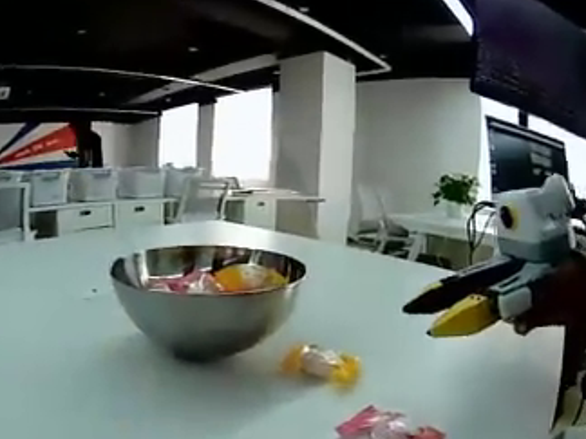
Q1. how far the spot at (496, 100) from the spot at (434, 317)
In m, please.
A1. I'd say 0.636 m.

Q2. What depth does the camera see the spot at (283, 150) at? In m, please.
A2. Depth: 4.900 m.

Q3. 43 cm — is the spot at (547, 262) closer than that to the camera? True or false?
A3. True.

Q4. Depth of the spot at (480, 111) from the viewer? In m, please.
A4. Roughly 4.351 m from the viewpoint.

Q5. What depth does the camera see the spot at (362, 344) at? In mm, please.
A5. Roughly 421 mm.

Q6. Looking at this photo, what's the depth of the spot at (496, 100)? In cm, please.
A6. Around 84.9 cm.

